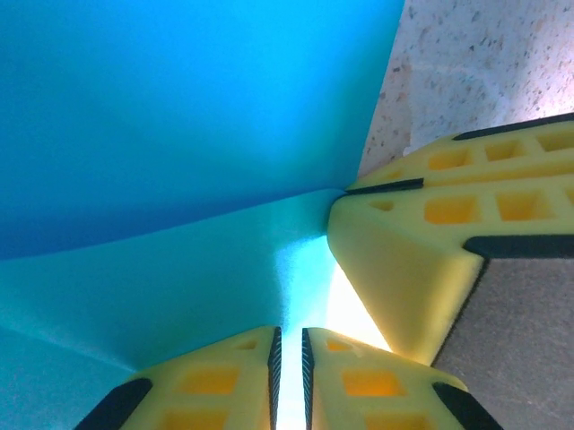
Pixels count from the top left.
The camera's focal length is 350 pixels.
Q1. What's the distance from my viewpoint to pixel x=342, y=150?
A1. approximately 8.3 cm

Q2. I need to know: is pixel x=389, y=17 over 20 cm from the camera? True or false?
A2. false

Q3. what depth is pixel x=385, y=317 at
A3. approximately 7.8 cm

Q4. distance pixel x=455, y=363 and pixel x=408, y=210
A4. approximately 3.1 cm

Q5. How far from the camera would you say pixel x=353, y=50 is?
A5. approximately 7.4 cm

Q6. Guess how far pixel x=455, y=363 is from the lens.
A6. approximately 6.8 cm

